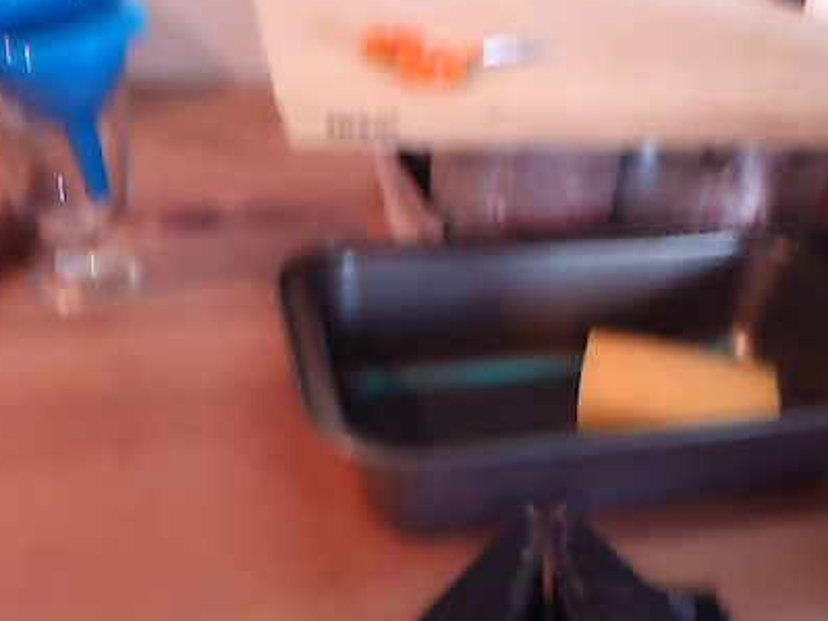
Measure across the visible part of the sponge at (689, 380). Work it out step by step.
Physical size ~ 9.6 cm
Opposite edges: (582, 380), (777, 380)
Apparent size = 777 - 582 = 195 px
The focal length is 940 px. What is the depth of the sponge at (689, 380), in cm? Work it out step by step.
Distance from the camera = focal length * physical size / apparent size = 940 * 9.6 / 195 = 46.3 cm
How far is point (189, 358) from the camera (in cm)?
45.0
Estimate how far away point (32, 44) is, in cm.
39.5
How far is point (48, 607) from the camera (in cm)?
32.4
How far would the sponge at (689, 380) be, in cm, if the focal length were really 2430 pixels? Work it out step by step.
Distance from the camera = focal length * physical size / apparent size = 2430 * 9.6 / 195 = 119.6 cm
